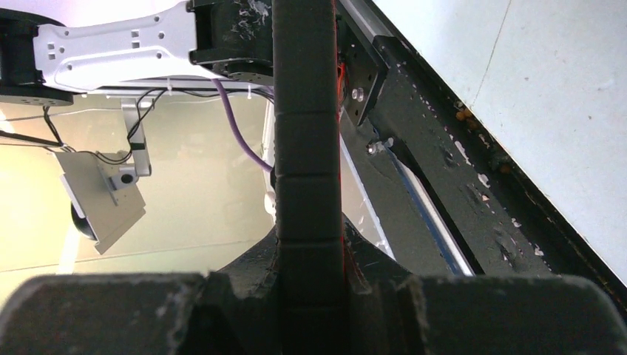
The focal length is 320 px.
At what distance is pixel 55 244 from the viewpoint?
129.5 cm

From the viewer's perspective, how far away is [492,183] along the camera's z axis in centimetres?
18.7

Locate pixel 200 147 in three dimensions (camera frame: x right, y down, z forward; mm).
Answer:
(-427, -111, 1166)

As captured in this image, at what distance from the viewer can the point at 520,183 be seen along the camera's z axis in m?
0.175

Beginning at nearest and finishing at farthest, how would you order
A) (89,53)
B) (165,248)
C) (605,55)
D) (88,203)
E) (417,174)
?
(605,55) < (417,174) < (89,53) < (88,203) < (165,248)

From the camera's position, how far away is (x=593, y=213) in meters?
0.137

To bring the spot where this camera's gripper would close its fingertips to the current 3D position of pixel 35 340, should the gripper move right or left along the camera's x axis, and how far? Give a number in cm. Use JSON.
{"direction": "left", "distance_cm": 2.7}

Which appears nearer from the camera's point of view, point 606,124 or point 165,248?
point 606,124

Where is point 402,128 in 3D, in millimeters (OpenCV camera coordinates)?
(72, -41, 265)

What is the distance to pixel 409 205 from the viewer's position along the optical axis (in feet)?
0.832

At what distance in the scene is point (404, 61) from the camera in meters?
0.262

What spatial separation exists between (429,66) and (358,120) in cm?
9.6

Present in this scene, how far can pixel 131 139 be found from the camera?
701 millimetres

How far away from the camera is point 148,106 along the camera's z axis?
65.8 centimetres

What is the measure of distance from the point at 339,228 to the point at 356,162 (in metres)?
0.265

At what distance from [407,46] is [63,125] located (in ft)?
2.475

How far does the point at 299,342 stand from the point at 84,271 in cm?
171.4

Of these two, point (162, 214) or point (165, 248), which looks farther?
point (165, 248)

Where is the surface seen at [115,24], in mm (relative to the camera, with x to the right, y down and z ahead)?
(-200, -153, 313)

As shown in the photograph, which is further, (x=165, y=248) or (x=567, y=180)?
(x=165, y=248)

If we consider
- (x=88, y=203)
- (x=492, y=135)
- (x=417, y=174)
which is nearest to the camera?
(x=492, y=135)

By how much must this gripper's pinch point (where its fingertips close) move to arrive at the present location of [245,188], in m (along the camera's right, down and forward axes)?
(-0.300, 0.029, 1.199)

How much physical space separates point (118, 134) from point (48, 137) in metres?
0.136

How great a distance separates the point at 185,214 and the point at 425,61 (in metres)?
1.318

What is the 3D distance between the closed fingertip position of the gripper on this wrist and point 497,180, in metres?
0.115

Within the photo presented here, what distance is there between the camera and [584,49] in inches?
5.37

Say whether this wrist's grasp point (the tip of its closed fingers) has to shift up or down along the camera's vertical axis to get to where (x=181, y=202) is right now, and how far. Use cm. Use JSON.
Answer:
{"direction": "down", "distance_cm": 8.4}
